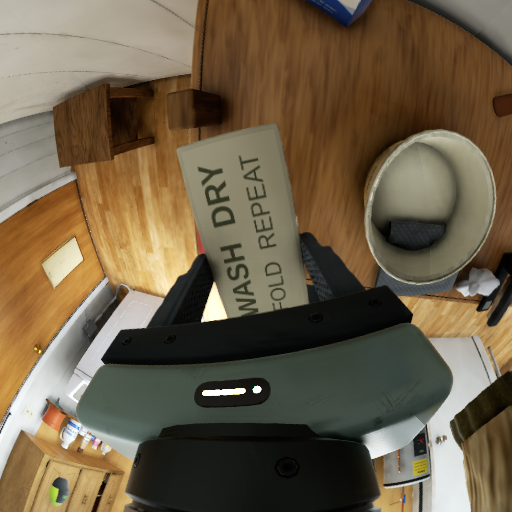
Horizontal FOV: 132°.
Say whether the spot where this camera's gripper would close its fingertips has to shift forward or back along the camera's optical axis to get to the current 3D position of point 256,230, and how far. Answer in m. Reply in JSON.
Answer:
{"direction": "back", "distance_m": 0.021}

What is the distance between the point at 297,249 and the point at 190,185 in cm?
9.5

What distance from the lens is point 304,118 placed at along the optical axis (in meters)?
0.224

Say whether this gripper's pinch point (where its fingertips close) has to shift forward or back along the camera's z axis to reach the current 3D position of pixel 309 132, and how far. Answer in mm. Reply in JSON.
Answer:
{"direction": "forward", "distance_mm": 47}

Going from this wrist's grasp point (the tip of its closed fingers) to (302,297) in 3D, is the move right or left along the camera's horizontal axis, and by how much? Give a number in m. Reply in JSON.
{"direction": "right", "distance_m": 0.041}

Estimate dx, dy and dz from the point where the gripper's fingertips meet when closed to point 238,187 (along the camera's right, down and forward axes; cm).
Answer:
(-1.2, -4.9, -3.3)

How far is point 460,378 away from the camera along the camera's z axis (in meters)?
1.055

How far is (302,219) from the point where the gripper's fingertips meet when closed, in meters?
0.141

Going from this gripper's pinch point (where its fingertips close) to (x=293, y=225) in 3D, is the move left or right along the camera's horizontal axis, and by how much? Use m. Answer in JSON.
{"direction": "right", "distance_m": 0.028}

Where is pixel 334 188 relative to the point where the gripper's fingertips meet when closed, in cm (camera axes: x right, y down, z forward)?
(10.2, -8.8, 8.1)

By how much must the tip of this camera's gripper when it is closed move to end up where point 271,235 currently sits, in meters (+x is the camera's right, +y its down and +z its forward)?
(0.012, -0.016, -0.019)

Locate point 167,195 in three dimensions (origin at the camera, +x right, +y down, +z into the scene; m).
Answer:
(-0.499, -0.341, 1.154)

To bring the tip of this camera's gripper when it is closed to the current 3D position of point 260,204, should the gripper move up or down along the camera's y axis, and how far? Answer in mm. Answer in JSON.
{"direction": "up", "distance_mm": 38}

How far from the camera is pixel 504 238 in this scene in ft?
0.744

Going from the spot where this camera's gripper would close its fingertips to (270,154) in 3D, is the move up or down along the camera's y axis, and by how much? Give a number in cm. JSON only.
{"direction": "up", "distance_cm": 7.1}

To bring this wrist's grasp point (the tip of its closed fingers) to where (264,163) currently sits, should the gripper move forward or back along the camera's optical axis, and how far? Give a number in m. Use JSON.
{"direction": "back", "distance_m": 0.039}

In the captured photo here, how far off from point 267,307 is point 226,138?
0.463ft

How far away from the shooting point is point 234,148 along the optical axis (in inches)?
5.60

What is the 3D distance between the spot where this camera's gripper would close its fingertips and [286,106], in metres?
0.184

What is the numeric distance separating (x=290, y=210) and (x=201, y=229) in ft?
0.225
